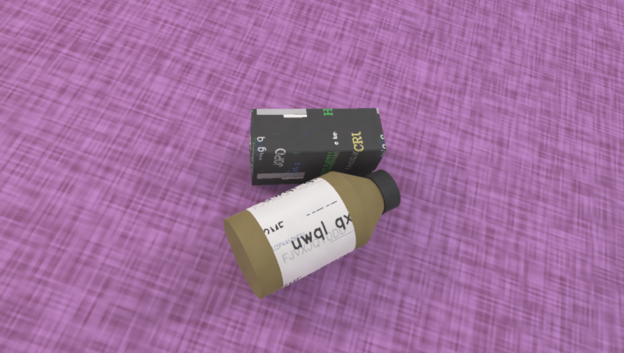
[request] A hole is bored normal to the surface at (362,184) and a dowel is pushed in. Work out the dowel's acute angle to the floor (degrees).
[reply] 54
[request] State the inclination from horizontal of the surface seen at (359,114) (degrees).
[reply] 0
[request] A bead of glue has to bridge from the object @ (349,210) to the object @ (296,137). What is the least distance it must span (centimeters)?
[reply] 0.5
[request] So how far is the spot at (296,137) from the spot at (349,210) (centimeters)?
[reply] 6.3
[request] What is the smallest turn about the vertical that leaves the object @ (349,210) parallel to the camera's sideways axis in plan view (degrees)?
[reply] 29
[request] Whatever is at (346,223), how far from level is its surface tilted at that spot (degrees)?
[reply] 32
